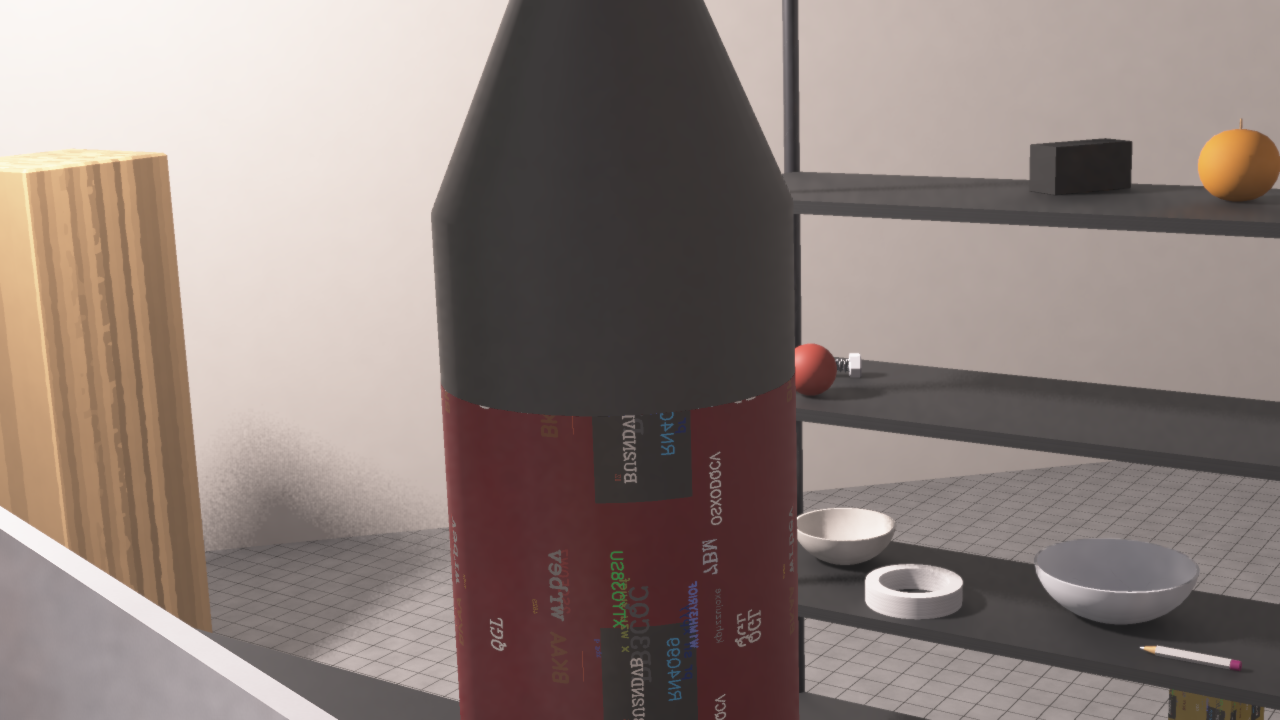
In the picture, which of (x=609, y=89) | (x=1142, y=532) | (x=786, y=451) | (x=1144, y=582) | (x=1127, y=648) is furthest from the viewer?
(x=1142, y=532)

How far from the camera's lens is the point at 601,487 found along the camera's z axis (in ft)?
1.049

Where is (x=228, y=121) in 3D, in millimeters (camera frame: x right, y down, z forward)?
(-815, -473, 3256)

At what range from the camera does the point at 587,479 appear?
1.048ft

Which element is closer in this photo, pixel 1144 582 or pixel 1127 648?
pixel 1127 648

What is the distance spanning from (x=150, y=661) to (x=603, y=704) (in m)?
0.151

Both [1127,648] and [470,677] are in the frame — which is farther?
[1127,648]

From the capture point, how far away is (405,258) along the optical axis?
11.121ft

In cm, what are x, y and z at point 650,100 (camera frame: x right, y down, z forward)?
(0.2, -5.0, 31.4)

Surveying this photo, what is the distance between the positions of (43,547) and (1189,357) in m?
3.662

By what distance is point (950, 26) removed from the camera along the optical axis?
3543mm

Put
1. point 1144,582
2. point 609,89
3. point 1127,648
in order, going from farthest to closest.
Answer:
point 1144,582, point 1127,648, point 609,89

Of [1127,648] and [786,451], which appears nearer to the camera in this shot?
[786,451]

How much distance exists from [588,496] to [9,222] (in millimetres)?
2106

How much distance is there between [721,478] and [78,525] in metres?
2.165

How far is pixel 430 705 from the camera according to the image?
0.546 meters

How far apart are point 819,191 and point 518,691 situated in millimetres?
1462

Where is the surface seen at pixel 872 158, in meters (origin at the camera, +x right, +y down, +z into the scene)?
(0.505, -0.438, 3.567)

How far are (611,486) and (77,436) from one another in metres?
2.136

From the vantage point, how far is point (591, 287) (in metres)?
0.311

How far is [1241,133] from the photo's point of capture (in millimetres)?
1557

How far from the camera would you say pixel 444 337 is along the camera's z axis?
0.337 metres

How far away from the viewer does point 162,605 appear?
2.462 m
